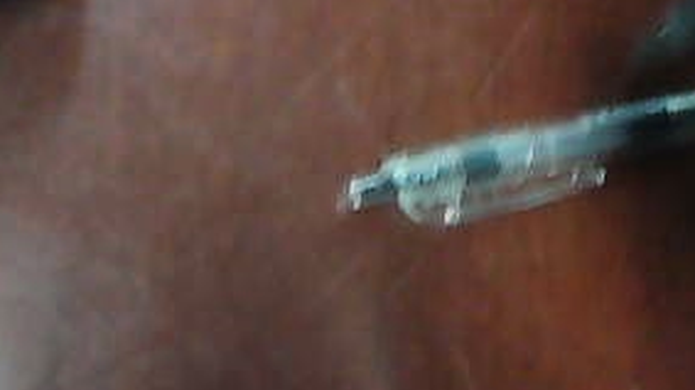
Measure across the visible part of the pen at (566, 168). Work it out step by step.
True size ≈ 1.5 cm
Opposite edges: (556, 124), (572, 193)
Size in pixels = √((572 - 556)² + (193 - 124)²) = 71 px
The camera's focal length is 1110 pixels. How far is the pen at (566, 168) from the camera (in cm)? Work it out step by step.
Distance from the camera = focal length · true size / size in pixels = 1110 · 1.5 / 71 = 23.5 cm
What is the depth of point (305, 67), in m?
0.239
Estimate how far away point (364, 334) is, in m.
0.218
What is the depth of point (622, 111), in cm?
24.7
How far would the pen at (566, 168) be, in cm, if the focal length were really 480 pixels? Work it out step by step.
Distance from the camera = focal length · true size / size in pixels = 480 · 1.5 / 71 = 10.1 cm
